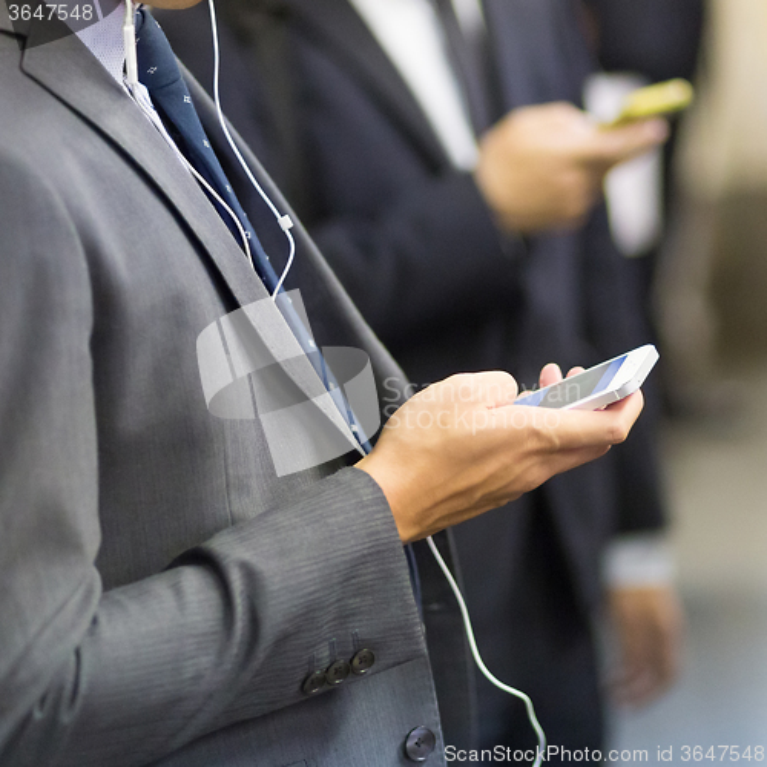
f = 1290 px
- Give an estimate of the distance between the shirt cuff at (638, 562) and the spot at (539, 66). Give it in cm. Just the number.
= 50.2
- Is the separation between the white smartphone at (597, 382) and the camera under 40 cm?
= No.
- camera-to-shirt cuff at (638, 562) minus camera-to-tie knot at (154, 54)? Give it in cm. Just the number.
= 50.0
